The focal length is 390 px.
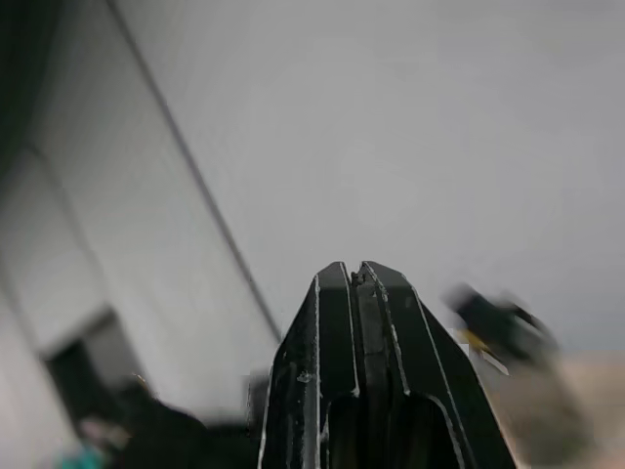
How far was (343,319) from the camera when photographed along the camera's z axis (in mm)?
71

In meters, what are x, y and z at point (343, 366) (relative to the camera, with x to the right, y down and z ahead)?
(0.006, 0.021, 0.061)

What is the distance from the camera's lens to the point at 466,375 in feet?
0.206

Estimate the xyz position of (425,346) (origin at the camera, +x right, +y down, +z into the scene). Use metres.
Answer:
(0.020, 0.019, 0.065)

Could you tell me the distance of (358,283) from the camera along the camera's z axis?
0.273 ft

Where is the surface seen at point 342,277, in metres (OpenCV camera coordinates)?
(0.008, 0.010, 0.088)

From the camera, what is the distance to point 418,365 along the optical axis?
0.061 metres

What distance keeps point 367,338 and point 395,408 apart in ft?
0.042

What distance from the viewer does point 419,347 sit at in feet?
0.212

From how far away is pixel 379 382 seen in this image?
0.206 ft

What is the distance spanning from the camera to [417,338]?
0.066 m

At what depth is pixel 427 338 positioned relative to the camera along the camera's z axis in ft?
0.220

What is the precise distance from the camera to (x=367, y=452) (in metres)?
0.060
